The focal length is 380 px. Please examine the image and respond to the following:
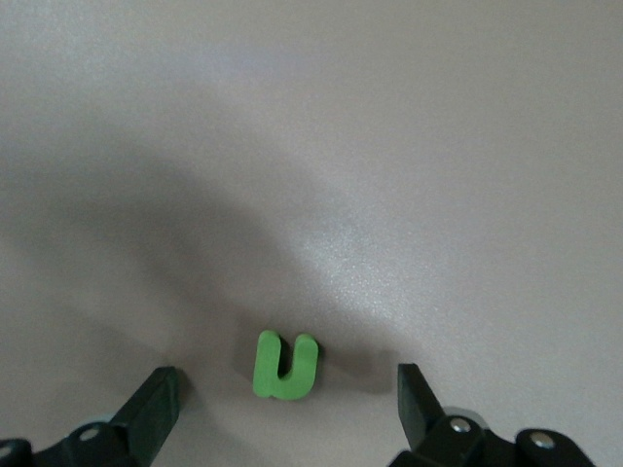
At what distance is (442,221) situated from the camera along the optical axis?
0.511 ft

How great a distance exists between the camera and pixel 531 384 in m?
0.16

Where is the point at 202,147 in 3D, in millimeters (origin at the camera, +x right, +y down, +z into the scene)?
(-42, -33, 143)

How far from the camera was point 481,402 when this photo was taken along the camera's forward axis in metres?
0.16

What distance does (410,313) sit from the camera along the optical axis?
0.508 feet

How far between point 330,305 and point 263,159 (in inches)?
2.51

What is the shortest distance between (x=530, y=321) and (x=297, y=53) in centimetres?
14.8

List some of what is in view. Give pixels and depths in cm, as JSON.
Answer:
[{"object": "green U-shaped letter", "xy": [284, 387], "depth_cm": 14.2}]

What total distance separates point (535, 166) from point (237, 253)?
0.430 ft

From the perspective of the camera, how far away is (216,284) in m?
0.14

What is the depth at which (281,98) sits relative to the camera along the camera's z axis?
0.15 meters

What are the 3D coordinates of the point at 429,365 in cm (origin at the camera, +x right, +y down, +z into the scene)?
(4.8, 5.4, 15.6)

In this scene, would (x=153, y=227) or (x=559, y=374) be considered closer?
(x=153, y=227)

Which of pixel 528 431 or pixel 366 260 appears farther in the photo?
pixel 366 260

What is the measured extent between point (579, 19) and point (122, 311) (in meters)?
0.22

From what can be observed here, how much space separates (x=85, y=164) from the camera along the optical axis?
0.452 ft

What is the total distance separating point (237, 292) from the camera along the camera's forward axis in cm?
14.6

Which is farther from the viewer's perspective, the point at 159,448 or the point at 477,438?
the point at 159,448
